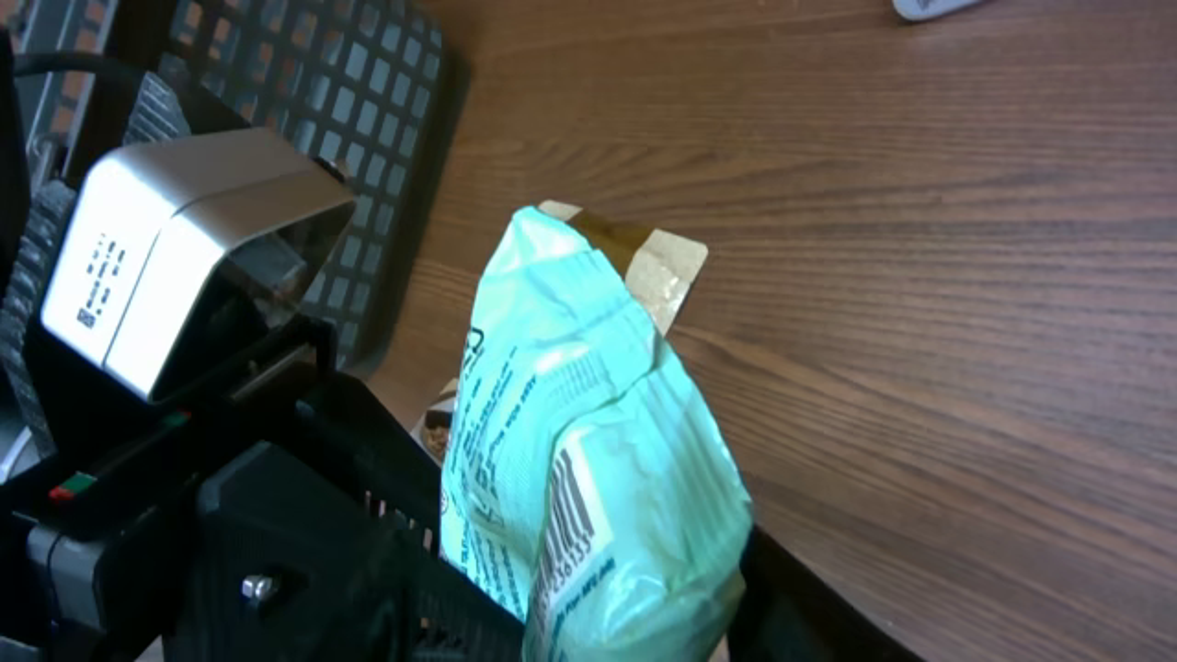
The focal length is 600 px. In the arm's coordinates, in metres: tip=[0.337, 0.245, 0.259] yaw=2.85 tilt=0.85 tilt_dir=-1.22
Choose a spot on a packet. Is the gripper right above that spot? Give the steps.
Packet: at (598, 504)
Spot straight below the gripper: (876, 490)
Offset right in the picture ≈ 0.017 m (measured in the arm's xy plane; from this camera angle, the point appears left of the landing spot)
Offset up in the picture ≈ 0.008 m (measured in the arm's xy plane; from this camera angle, the point appears below the landing spot)
Picture right, in the arm's axes = (cos(yaw), sin(yaw)) = (cos(2.85), sin(2.85)) = (-0.958, 0.287)
Picture up, in the arm's axes = (-sin(yaw), cos(yaw)) = (-0.287, -0.958)
Move = offset right × picture right + offset up × picture up = 0.017 × (-0.958, 0.287) + 0.008 × (-0.287, -0.958) = (-0.019, -0.003) m
Goal = tip + move = (0.337, 0.245) + (-0.019, -0.003) = (0.318, 0.242) m
Distance to move = √((-0.019)² + (-0.003)²) = 0.019 m
Lined up (within 0.02 m)? 0.019 < 0.02, so yes
